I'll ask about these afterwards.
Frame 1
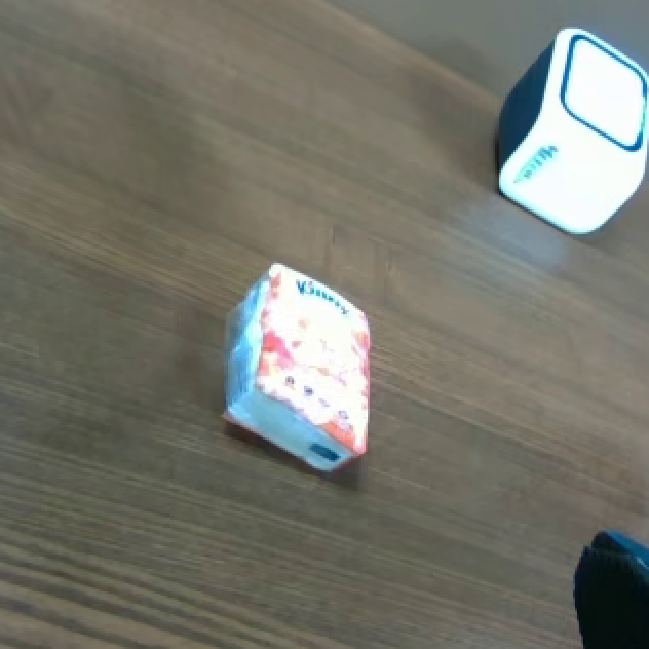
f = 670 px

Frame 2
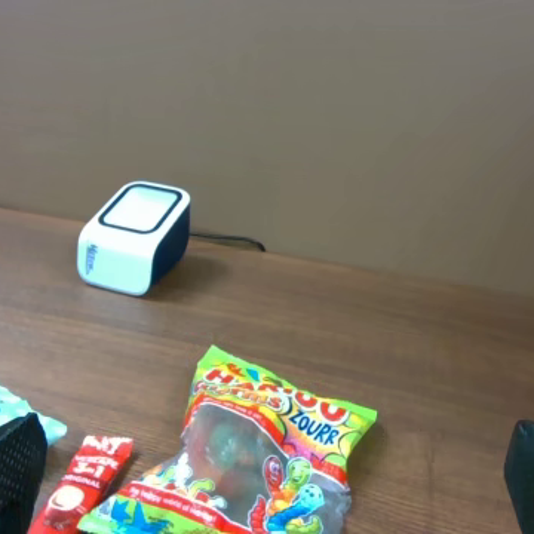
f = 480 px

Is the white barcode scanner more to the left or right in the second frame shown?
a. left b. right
a.
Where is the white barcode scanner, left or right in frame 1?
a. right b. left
a.
